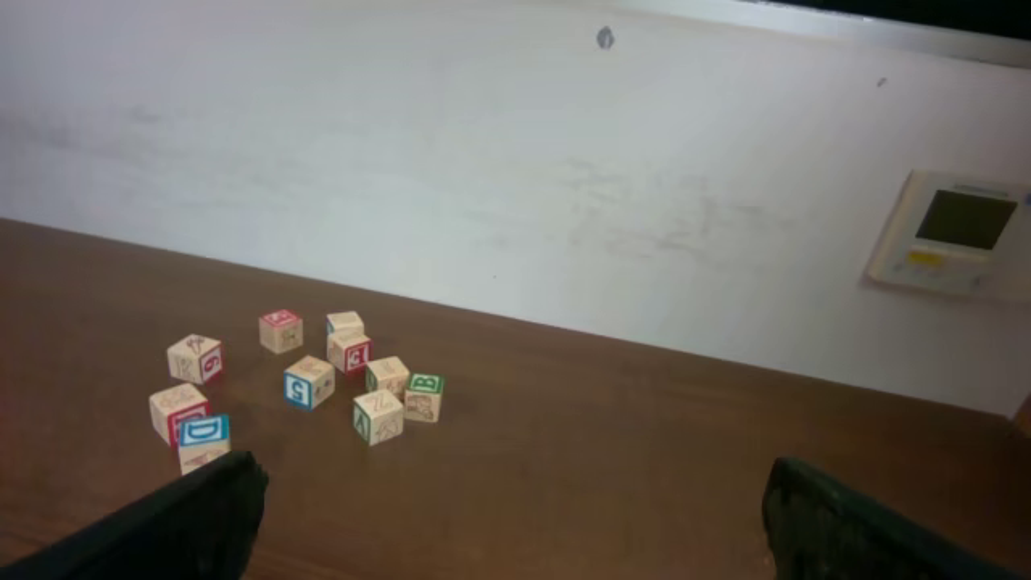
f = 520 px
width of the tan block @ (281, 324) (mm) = 40
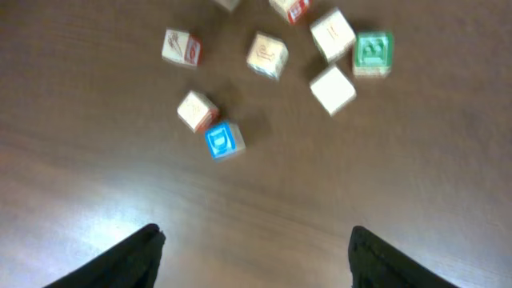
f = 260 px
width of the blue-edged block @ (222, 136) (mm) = 38
